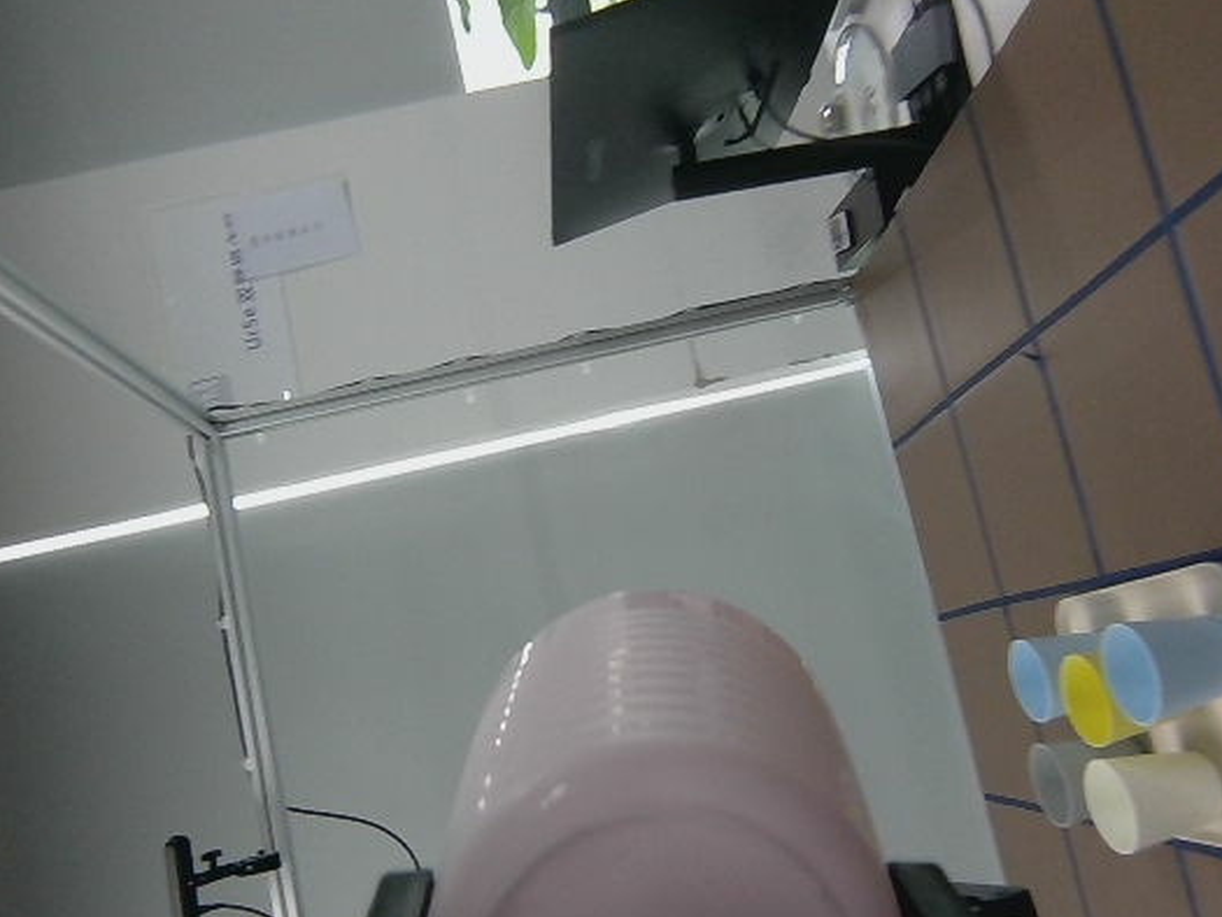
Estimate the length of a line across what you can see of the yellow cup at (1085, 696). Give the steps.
Real size ≈ 7.5 cm
Opposite edges: (1061, 664), (1118, 740)
Apparent size = √((1118 - 1061)² + (740 - 664)²) = 95 px
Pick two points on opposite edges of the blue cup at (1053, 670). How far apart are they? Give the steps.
Real size ≈ 7.3 cm
Opposite edges: (1053, 636), (1053, 718)
Apparent size = 718 - 636 = 82 px
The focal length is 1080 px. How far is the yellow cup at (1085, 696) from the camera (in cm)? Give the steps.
Depth = focal length · real size / apparent size = 1080 · 7.5 / 95 = 85.3 cm
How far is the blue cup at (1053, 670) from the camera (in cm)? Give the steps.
Depth = focal length · real size / apparent size = 1080 · 7.3 / 82 = 96.1 cm
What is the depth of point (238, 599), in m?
1.444
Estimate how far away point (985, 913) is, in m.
0.590
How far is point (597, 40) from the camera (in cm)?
107.8
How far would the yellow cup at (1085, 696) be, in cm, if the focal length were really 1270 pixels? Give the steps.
Depth = focal length · real size / apparent size = 1270 · 7.5 / 95 = 100.3 cm
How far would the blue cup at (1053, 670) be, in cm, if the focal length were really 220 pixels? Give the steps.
Depth = focal length · real size / apparent size = 220 · 7.3 / 82 = 19.6 cm
